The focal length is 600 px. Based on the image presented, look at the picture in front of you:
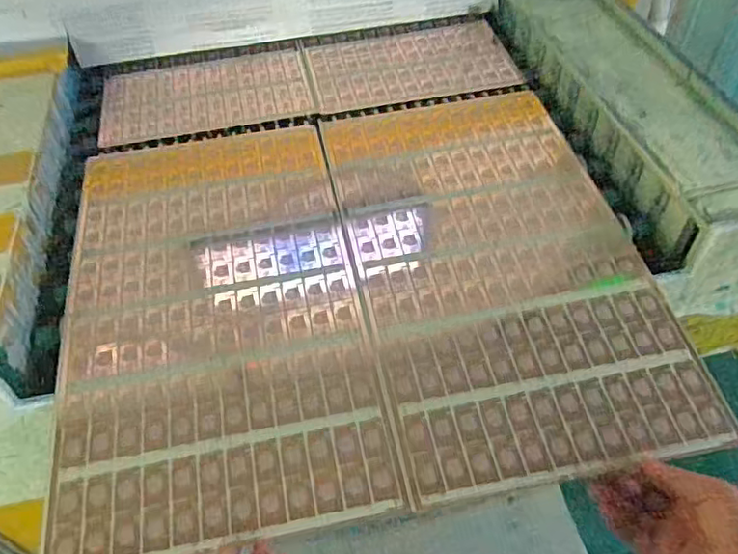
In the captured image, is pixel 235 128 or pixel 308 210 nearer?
pixel 308 210

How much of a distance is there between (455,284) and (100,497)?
0.396m

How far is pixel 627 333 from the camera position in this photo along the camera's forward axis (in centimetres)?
61.6

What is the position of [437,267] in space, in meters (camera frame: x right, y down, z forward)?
(0.075, -0.010, 0.666)

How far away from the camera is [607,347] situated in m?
0.607

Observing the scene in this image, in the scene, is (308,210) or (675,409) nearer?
(675,409)

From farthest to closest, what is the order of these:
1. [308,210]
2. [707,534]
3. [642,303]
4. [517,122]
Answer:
[517,122] → [308,210] → [642,303] → [707,534]

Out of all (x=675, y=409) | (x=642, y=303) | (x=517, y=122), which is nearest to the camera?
(x=675, y=409)

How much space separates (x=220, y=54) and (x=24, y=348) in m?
0.579

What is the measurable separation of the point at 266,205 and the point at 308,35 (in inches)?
15.79

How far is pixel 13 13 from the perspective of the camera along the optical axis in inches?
34.09

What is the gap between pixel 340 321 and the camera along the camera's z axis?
62.5 centimetres

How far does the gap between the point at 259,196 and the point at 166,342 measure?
0.225m

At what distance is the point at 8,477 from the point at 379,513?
0.426 meters

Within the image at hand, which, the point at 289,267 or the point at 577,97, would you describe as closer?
the point at 289,267

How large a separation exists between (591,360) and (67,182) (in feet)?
2.338

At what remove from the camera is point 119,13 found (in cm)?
89.4

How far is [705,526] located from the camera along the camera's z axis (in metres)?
0.485

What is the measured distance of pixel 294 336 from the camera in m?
0.615

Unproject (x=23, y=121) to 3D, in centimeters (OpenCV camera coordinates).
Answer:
(-44.4, -20.0, 75.9)

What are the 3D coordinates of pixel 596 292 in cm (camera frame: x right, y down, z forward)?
(24.0, 1.6, 64.2)

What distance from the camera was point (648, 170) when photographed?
27.70 inches

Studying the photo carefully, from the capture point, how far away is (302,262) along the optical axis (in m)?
0.674
